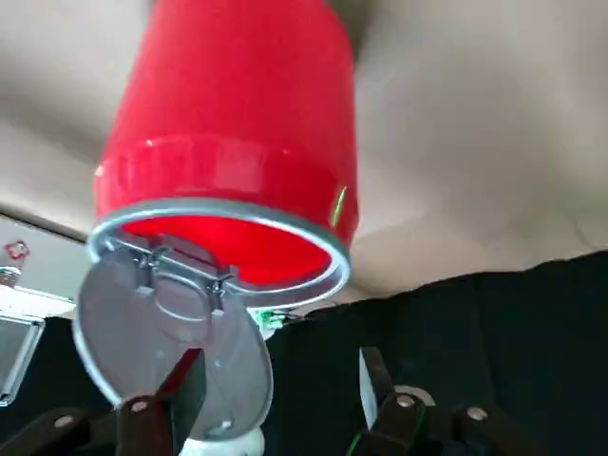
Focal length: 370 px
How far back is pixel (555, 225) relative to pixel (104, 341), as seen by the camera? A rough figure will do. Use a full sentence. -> Subtracting the depth of pixel (104, 341) from that of pixel (555, 225) gives 0.43 m.
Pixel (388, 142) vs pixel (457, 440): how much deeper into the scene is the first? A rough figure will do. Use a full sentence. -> Pixel (388, 142) is farther from the camera than pixel (457, 440) by 0.33 m.
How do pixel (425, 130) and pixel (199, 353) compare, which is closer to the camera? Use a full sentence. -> Looking at pixel (425, 130) and pixel (199, 353), what sits nearer the lens is pixel (199, 353).
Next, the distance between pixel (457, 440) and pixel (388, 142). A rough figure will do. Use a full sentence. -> The 3D distance between pixel (457, 440) and pixel (388, 142) comes to 0.37 m.
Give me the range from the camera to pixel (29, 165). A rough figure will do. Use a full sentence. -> From where the picture was taken, pixel (29, 165) is about 0.48 m away.
